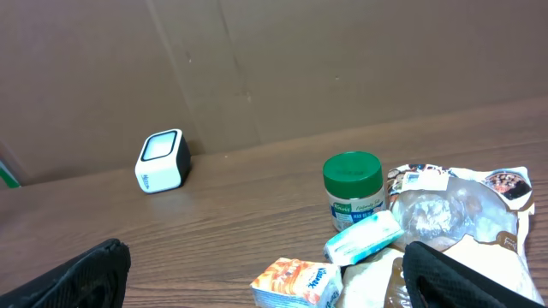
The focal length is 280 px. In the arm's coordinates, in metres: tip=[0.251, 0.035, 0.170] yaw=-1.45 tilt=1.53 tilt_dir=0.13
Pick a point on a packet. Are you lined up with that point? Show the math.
Packet: pixel (297, 283)
Where the gripper would land if lowered vertically: below the picture
Error right in the picture ≈ -0.013 m
Error up in the picture ≈ 0.096 m
Picture right, in the arm's axes = (cos(yaw), sin(yaw)) = (cos(-1.45), sin(-1.45)) = (0.121, -0.993)
Picture up, in the arm's axes = (-sin(yaw), cos(yaw)) = (0.993, 0.121)
Move = error right × picture right + error up × picture up = -0.013 × (0.121, -0.993) + 0.096 × (0.993, 0.121) = (0.094, 0.025) m
Goal = tip + move = (0.251, 0.035) + (0.094, 0.025) = (0.345, 0.060) m
Length of the move = √(0.094² + 0.025²) = 0.097 m
Lined up (within 0.02 m)? 0.097 ≥ 0.02, so no
